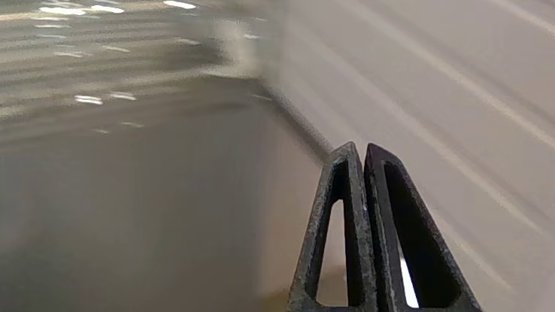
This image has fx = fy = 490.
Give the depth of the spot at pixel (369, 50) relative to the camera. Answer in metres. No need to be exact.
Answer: Roughly 0.37 m.
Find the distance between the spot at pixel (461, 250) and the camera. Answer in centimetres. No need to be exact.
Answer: It's roughly 34 cm from the lens.
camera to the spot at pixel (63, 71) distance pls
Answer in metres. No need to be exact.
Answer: Depth: 0.60 m.
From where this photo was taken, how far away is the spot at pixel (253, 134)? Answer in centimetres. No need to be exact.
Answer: Roughly 78 cm.
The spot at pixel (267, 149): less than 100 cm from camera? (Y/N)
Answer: Y.
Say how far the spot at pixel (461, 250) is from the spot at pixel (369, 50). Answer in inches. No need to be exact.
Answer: They're about 6 in apart.
